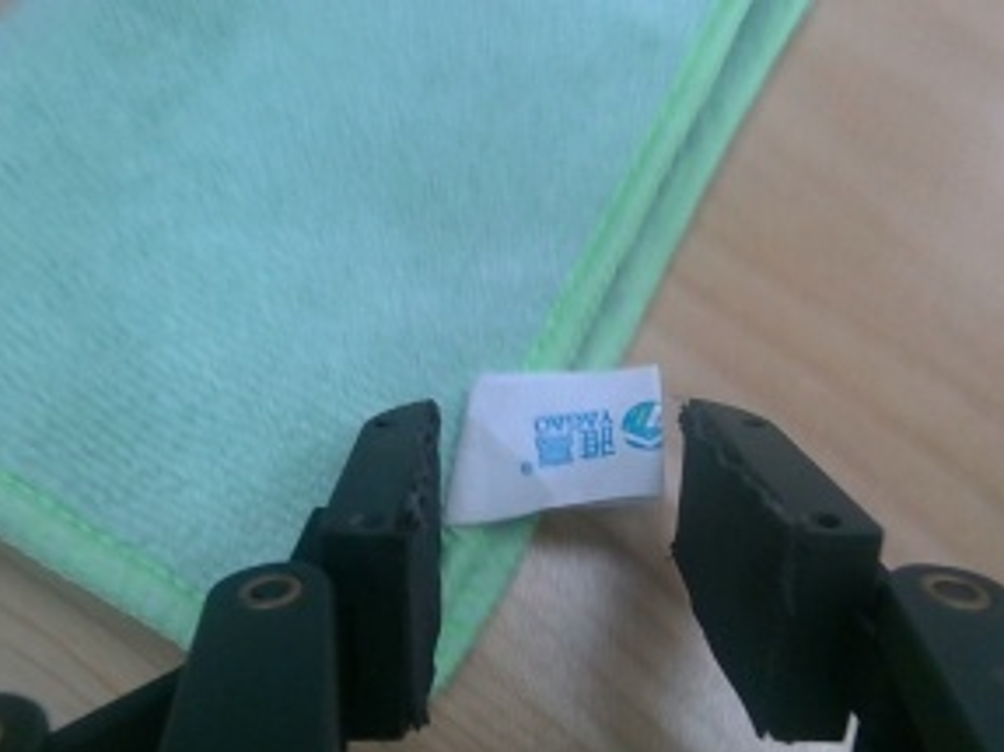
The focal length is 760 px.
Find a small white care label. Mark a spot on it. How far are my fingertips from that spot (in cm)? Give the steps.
Where the fingertips would meet: pixel (555, 463), depth ≈ 11.2 cm
Small white care label: pixel (561, 431), depth ≈ 9.7 cm
Ahead = object depth - fingertip depth = 9.7 - 11.2 = -1.5 cm
Right of the fingertips ≈ 0.0 cm
Down from the fingertips ≈ -0.5 cm
Total distance = √(ahead² + right² + down²) = √((-1.5)² + 0.0² + (-0.5)²) = 1.6 cm
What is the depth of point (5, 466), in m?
0.118
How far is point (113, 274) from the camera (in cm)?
13.1
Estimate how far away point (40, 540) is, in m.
0.114
